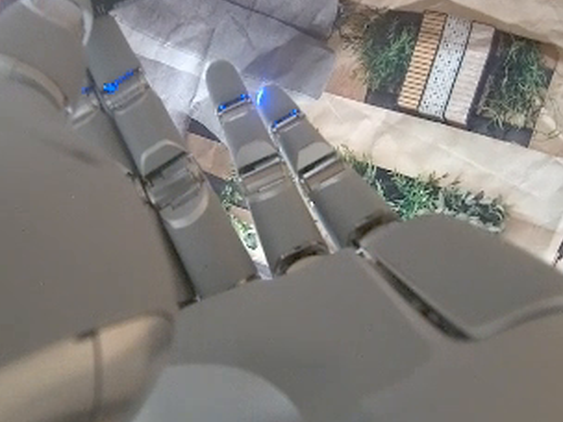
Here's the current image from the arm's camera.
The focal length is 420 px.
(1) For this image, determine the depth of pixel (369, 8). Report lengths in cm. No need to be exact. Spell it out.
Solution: fifty-seven centimetres
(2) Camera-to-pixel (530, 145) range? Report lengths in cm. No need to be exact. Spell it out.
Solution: fifty-six centimetres
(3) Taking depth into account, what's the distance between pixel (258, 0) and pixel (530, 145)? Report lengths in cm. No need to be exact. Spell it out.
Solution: forty-one centimetres
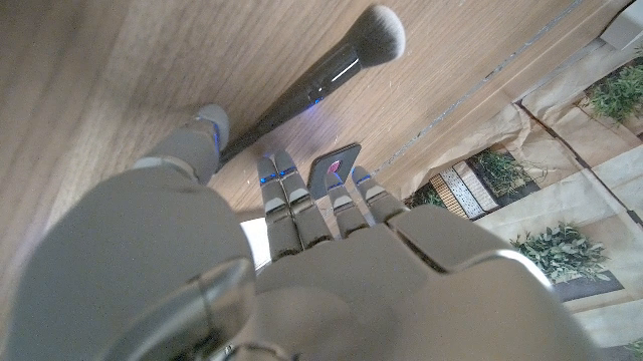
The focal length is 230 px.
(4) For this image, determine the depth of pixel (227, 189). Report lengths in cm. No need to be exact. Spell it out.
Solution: twenty centimetres
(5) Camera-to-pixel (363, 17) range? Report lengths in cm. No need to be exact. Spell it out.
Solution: thirteen centimetres
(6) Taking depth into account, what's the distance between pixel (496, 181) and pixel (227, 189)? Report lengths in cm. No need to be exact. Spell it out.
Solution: fifty-seven centimetres
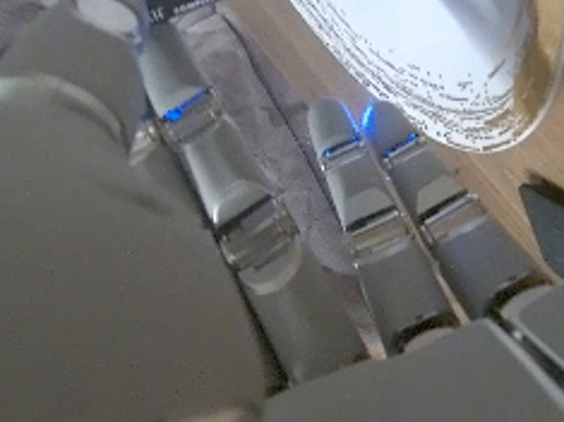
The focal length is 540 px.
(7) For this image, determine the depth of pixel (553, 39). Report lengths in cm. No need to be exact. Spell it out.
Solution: thirteen centimetres
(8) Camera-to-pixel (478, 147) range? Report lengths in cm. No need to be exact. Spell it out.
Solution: twenty-one centimetres
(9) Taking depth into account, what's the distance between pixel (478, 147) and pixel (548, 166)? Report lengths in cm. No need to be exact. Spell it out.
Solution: three centimetres
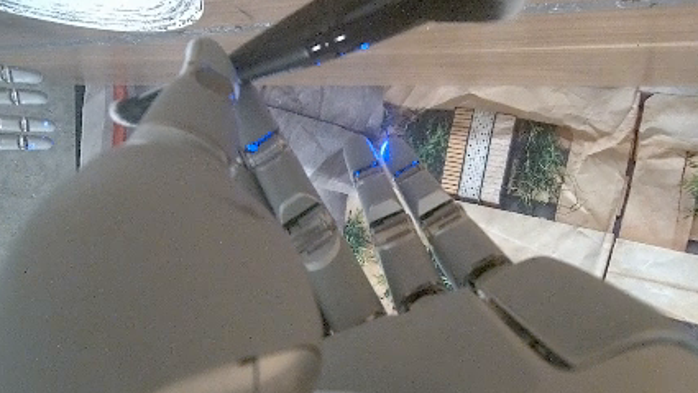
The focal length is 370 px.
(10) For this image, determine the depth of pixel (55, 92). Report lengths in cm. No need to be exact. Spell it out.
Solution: eighty-nine centimetres
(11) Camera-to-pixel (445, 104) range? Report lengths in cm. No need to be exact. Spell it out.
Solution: fifty-seven centimetres
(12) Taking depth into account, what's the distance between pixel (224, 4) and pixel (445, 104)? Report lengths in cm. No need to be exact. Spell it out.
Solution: thirty-five centimetres
